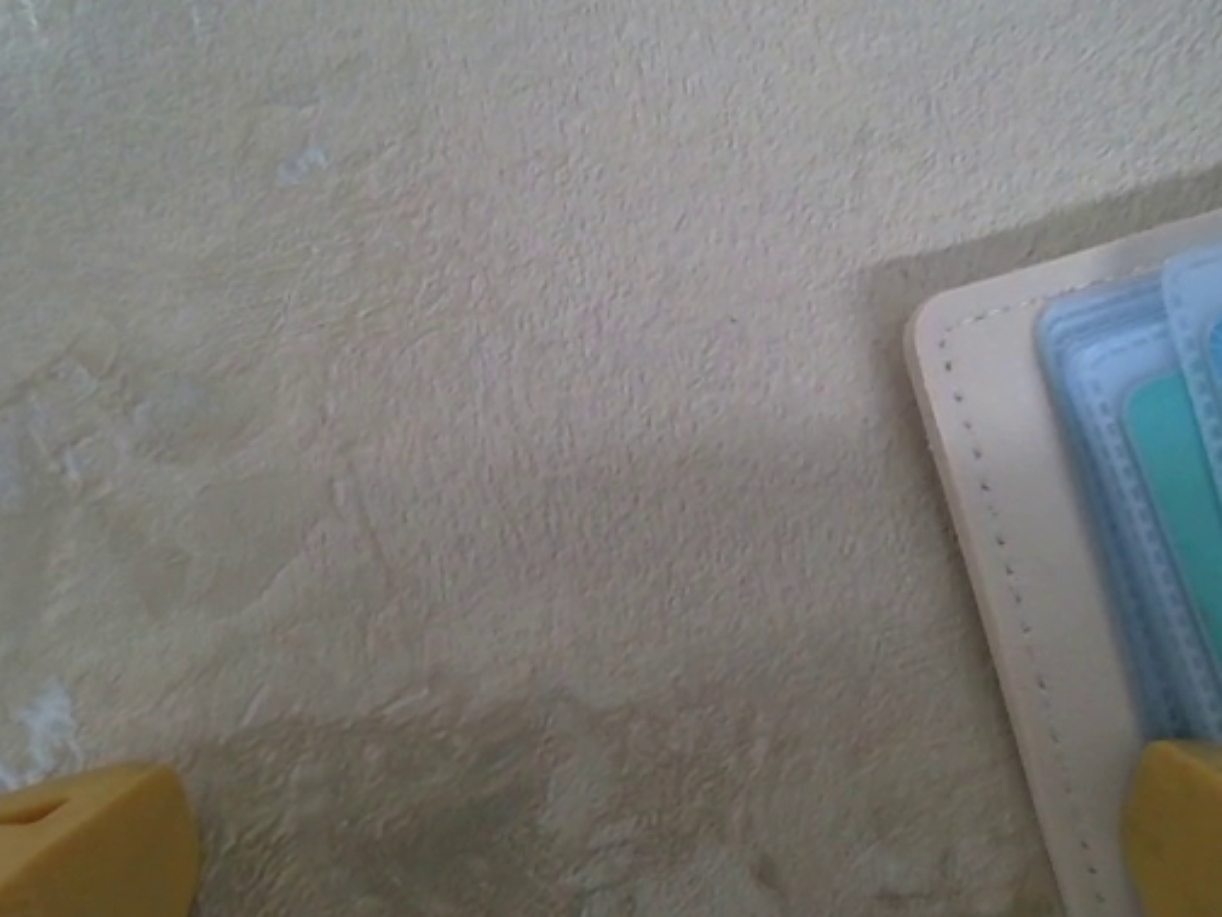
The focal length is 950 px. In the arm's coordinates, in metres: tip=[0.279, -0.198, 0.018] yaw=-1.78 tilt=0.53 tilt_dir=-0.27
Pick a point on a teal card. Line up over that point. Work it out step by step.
Teal card: at (1203, 564)
Spot straight below the gripper: (648, 784)
Error right in the image ~ 0.051 m
Error up in the image ~ 0.023 m
Image right, in the arm's axes = (cos(yaw), sin(yaw)) = (cos(-1.78), sin(-1.78)) = (-0.208, -0.978)
Image up, in the arm's axes = (-sin(yaw), cos(yaw)) = (0.978, -0.208)
Move = error right * image right + error up * image up = 0.051 * (-0.208, -0.978) + 0.023 * (0.978, -0.208) = (0.012, -0.055) m
Goal = tip + move = (0.279, -0.198) + (0.012, -0.055) = (0.291, -0.253) m
Length of the move = sqrt(0.012**2 + (-0.055)**2) = 0.056 m
Lined up before moving (within 0.02 m)? 0.056 >= 0.02, so no
